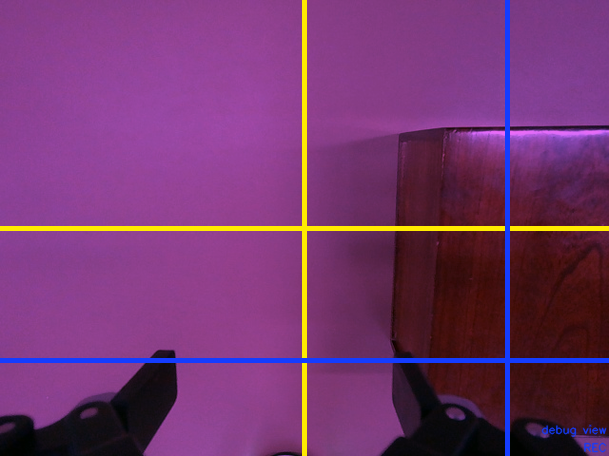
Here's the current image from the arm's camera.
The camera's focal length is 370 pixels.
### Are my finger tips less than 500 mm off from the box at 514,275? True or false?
true

